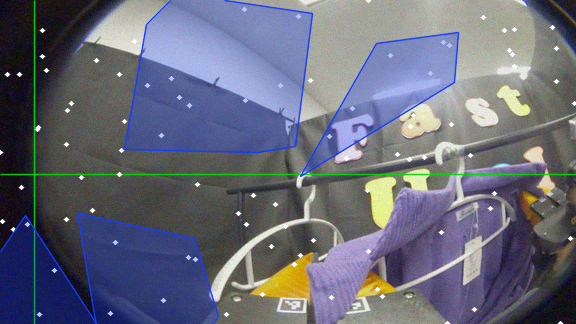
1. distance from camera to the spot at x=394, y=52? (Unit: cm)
161 cm
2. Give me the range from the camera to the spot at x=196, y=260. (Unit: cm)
71 cm
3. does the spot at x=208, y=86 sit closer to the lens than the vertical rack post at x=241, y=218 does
nope
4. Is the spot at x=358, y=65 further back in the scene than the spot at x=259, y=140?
yep
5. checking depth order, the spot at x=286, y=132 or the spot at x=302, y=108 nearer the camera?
the spot at x=286, y=132
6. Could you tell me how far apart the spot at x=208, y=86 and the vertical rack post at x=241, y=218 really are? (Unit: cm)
104 cm
